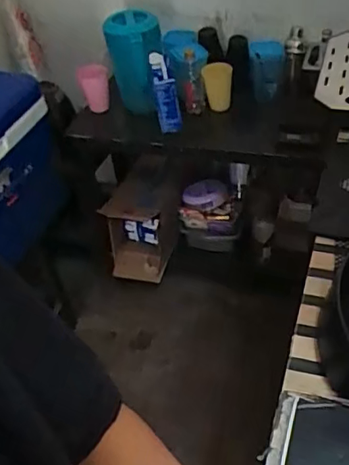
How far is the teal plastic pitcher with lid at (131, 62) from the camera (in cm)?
131.0
